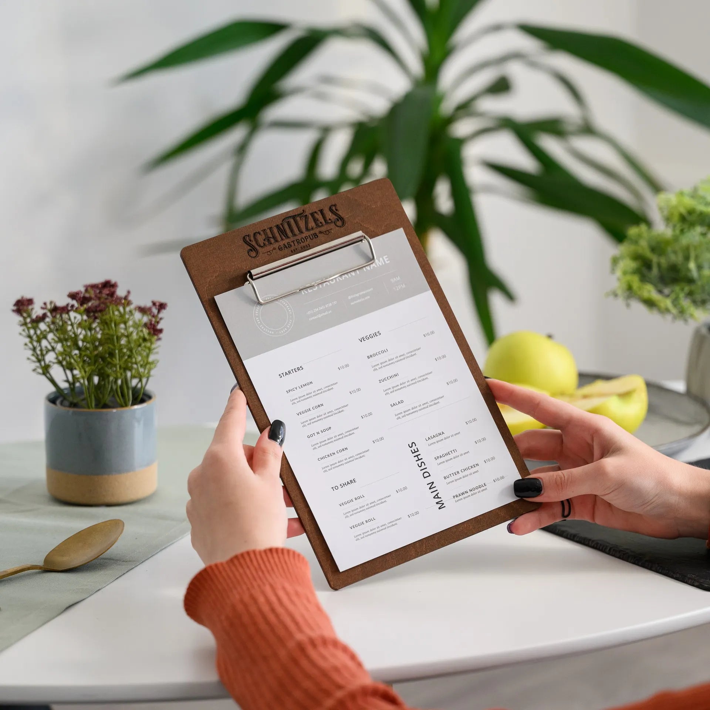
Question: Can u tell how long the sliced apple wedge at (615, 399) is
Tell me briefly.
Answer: Probably 8.0 cm.

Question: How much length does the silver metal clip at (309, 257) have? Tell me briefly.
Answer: Roughly 9.1 cm at its longest.

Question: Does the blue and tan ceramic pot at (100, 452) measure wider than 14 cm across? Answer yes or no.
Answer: No.

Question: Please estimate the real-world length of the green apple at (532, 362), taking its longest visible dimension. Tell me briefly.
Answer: 8.7 cm, roughly.

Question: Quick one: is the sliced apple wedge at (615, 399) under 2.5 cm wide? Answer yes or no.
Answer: No.

